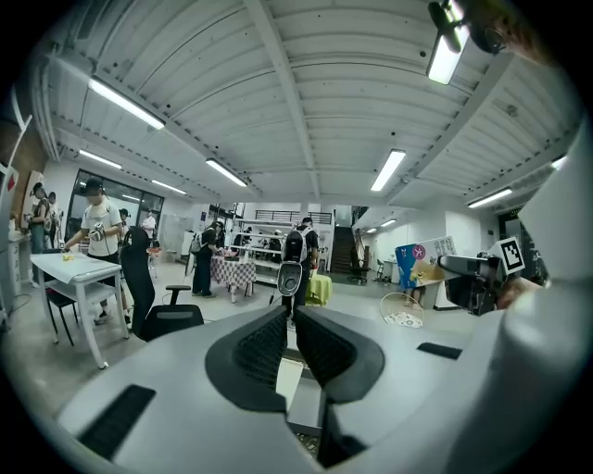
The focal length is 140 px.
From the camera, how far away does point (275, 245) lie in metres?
4.140

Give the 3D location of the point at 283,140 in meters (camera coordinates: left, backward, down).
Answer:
(0.144, -2.027, -1.588)

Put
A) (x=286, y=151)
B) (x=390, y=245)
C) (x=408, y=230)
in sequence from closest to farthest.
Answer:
(x=286, y=151) < (x=408, y=230) < (x=390, y=245)

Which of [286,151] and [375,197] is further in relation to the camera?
[375,197]

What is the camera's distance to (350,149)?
6.634 feet

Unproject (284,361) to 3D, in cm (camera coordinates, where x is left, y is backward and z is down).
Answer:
(3.0, -43.6, 48.9)

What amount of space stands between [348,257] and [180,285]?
184.03 inches

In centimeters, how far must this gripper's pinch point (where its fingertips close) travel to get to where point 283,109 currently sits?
215.4

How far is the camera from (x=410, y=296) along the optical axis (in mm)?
2583

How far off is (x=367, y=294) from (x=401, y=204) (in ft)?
9.370

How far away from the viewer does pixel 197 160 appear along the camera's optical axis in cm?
256.9

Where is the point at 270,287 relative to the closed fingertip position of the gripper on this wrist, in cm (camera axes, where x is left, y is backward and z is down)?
(61.3, -346.5, 131.0)

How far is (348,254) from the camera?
4.664 metres

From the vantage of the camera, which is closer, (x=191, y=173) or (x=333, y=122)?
(x=333, y=122)

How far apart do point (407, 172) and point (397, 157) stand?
4.152ft

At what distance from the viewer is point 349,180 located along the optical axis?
9.970 ft

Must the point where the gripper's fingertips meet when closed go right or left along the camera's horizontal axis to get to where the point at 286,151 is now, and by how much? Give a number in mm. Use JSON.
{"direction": "left", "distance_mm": 117}

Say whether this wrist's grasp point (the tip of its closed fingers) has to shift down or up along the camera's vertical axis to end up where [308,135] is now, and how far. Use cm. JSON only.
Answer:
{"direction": "up", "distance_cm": 154.5}

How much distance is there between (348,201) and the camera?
3861 millimetres

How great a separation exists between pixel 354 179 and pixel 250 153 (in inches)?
91.65

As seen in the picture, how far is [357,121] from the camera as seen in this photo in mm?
1445

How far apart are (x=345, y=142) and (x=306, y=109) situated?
822 mm

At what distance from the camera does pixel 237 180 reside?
9.492ft

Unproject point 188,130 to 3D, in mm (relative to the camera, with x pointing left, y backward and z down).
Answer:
(1728, -1650, -1773)

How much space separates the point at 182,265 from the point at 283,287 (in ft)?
15.563

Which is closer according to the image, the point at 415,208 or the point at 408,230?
the point at 415,208

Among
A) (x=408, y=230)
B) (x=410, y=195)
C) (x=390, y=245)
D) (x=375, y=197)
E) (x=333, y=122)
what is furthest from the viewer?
(x=390, y=245)
